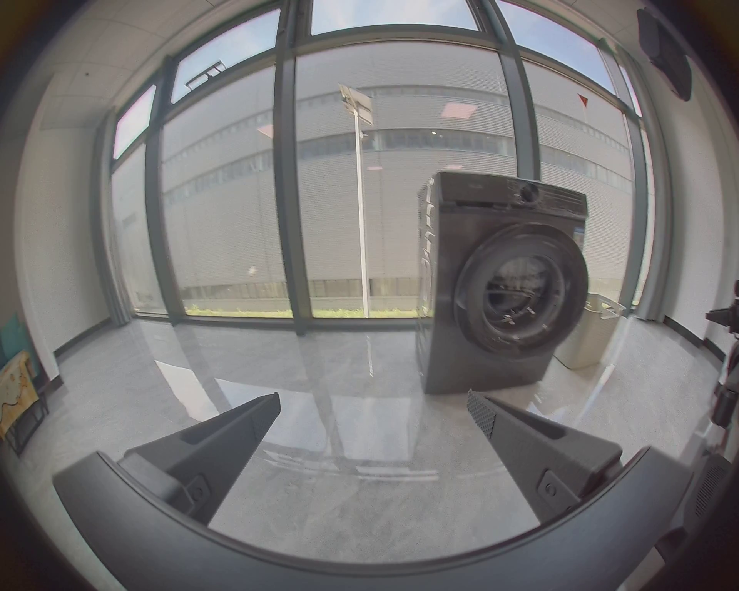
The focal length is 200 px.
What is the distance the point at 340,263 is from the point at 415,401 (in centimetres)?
90.5

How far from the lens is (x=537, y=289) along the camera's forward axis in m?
0.590

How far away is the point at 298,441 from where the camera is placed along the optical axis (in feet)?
1.934

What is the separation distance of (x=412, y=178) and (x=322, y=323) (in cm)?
108.8

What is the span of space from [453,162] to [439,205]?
0.767 meters

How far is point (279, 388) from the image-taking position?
83.7 cm

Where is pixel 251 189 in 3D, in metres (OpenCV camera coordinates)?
(-0.785, -0.707, 1.125)

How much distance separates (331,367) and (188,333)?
1397 mm

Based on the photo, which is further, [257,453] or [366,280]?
[366,280]

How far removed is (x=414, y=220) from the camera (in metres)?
1.129

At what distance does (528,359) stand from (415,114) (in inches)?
54.68

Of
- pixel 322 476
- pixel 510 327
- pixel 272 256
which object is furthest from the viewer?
pixel 272 256

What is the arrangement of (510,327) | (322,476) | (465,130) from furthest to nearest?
(465,130) > (510,327) > (322,476)

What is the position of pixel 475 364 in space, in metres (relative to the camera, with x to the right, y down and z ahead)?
(0.409, 0.268, 0.686)

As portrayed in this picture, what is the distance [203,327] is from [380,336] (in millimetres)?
1534

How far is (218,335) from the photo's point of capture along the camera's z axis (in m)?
1.309

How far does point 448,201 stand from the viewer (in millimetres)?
502

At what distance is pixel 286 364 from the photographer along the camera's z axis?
3.310ft

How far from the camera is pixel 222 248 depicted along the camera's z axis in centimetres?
129.7

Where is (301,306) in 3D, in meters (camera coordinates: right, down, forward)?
(-0.443, 0.077, 1.270)

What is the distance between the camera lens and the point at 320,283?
133.0 cm

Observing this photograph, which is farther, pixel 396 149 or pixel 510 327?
pixel 396 149

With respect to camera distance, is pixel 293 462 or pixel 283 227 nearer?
pixel 293 462
